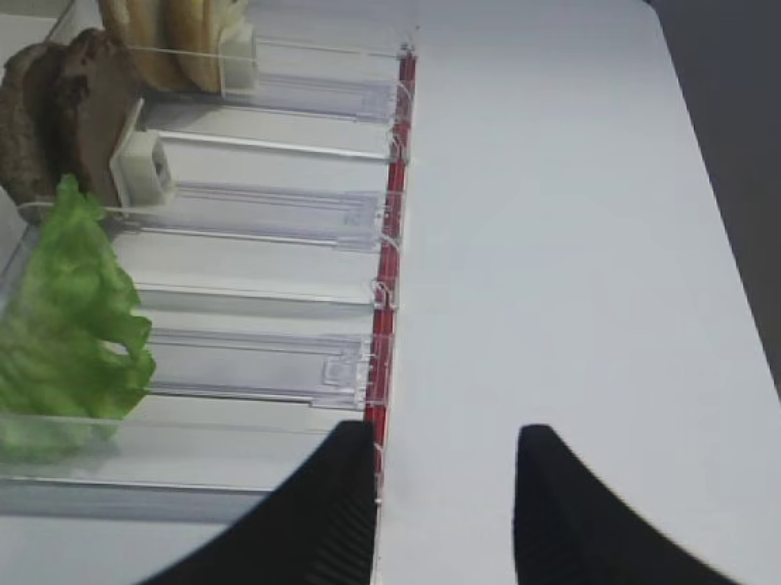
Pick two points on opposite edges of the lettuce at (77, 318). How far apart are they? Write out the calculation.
True size ≈ 11.3 cm
Edge pixels: (77, 186), (77, 449)
Size in the image = 449 − 186 = 263 px
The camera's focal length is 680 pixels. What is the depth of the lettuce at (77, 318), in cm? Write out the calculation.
Depth = focal length × true size ÷ size in the image = 680 × 11.3 ÷ 263 = 29.2 cm
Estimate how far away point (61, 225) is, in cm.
28.7
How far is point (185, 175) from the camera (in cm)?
41.7
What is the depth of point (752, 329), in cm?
39.2
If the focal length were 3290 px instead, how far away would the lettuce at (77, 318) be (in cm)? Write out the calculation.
Depth = focal length × true size ÷ size in the image = 3290 × 11.3 ÷ 263 = 141.4 cm
